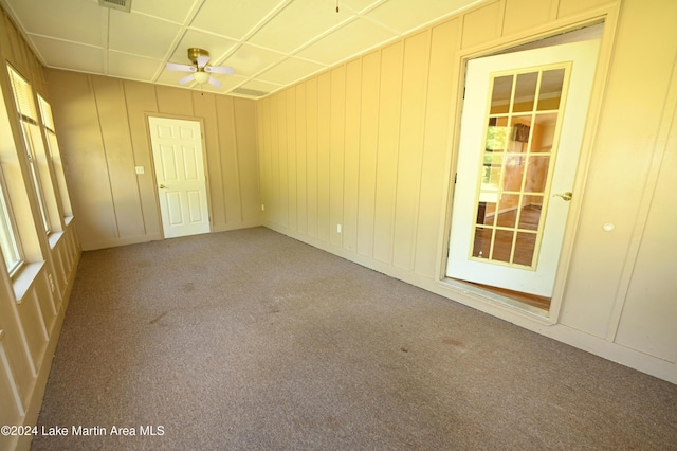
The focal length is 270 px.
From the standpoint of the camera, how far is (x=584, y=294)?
2.03m

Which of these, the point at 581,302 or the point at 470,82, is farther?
the point at 470,82

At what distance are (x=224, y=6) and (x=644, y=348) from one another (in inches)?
159

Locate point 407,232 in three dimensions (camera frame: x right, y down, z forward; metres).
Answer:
(0.79, 0.08, 3.10)

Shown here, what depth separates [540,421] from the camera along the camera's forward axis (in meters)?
1.47

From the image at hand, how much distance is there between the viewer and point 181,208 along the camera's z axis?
5.00 meters

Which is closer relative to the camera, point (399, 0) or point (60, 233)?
point (399, 0)

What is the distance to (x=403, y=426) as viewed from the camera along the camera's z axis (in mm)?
1438

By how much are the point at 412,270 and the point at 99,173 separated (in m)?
4.83

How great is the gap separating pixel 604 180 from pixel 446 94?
1.43 metres

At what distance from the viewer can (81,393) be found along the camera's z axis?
1.61 m

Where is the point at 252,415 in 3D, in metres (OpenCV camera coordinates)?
(-0.47, 1.04, 1.49)

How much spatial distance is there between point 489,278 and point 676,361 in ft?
3.87

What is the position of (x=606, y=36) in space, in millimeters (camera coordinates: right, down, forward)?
(1739, -1224, 1760)

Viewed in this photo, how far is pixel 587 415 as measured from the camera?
4.97ft

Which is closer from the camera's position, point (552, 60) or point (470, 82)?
point (552, 60)

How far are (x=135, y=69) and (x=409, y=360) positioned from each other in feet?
16.0

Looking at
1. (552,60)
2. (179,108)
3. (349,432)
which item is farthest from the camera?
(179,108)

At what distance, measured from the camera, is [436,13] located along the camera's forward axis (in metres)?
2.40

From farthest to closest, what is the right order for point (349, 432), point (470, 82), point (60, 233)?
point (60, 233)
point (470, 82)
point (349, 432)

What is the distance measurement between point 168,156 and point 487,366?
17.7ft

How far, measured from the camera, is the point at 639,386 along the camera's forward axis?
1711mm

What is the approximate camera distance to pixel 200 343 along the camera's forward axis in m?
2.09
